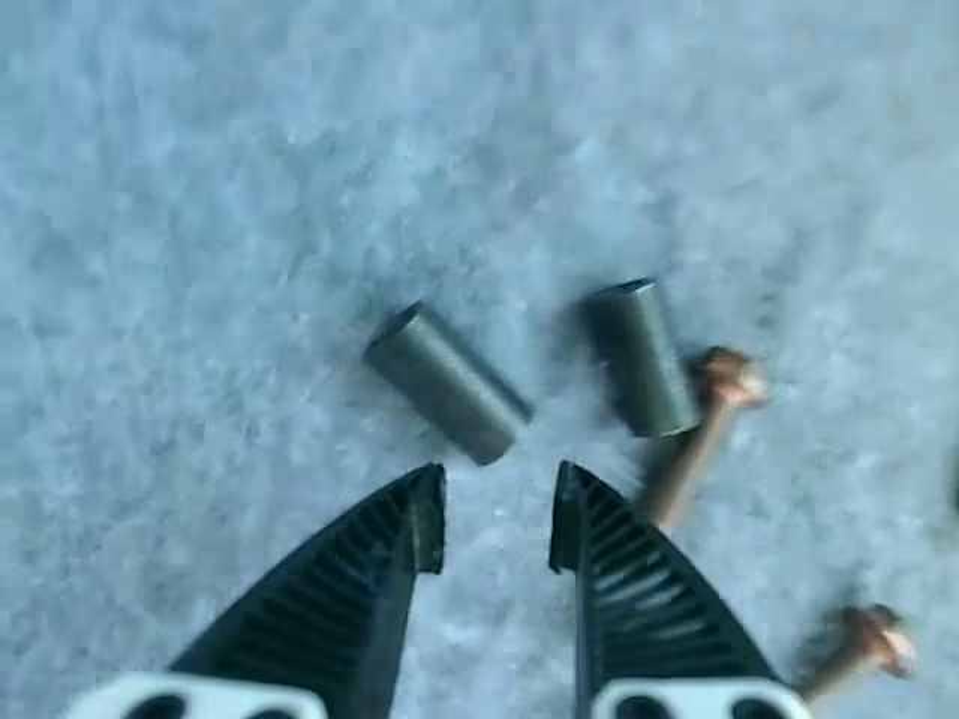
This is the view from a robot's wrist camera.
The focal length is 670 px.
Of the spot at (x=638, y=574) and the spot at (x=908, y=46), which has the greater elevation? spot at (x=638, y=574)
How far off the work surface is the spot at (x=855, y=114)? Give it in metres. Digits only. 0.000
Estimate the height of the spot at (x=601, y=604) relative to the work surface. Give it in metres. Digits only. 0.066
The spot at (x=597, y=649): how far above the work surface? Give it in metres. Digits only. 0.073
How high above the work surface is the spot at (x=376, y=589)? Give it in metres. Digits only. 0.054
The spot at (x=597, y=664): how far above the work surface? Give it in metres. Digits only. 0.075
